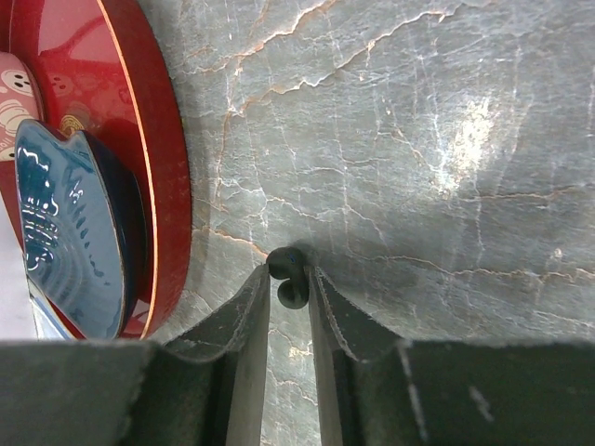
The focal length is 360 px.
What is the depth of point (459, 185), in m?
0.109
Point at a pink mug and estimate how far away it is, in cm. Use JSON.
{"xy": [19, 93], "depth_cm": 27.7}
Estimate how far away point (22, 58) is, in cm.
29.6
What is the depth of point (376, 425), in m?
0.047
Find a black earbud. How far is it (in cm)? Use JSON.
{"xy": [285, 262], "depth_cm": 14.5}
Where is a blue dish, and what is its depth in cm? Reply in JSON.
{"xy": [79, 197], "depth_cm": 26.0}
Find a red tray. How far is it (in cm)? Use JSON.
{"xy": [91, 55], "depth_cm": 23.1}
